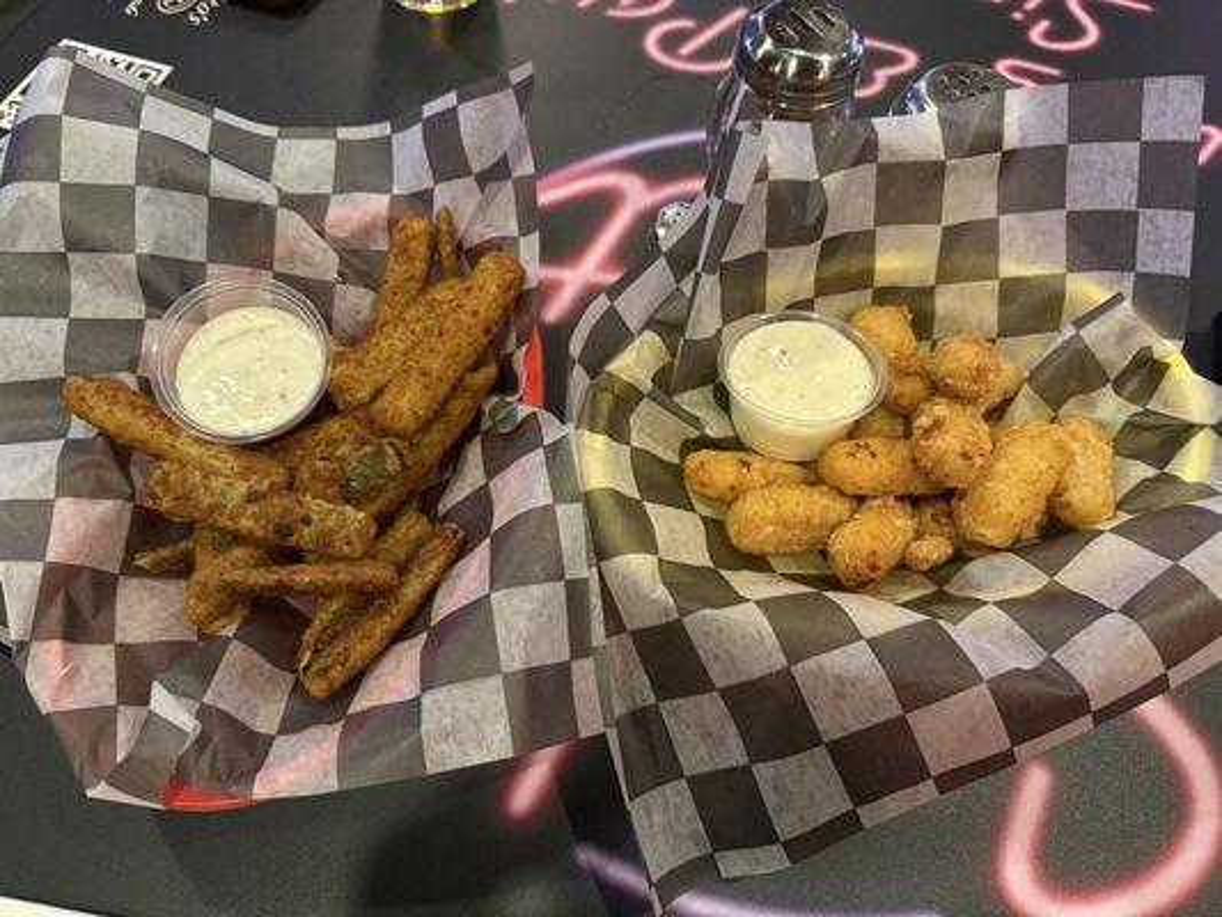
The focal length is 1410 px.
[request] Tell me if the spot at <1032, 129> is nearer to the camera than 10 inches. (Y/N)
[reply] N.
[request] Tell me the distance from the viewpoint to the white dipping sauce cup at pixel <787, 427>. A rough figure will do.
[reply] 21 inches.
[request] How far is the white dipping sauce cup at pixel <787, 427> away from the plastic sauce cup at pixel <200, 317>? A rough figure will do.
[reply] 9 inches.
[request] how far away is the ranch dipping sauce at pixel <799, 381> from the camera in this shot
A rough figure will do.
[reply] 21 inches.
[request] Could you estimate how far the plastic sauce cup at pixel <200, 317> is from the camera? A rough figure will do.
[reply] 22 inches.
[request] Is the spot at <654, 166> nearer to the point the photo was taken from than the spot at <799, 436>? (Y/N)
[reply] N.
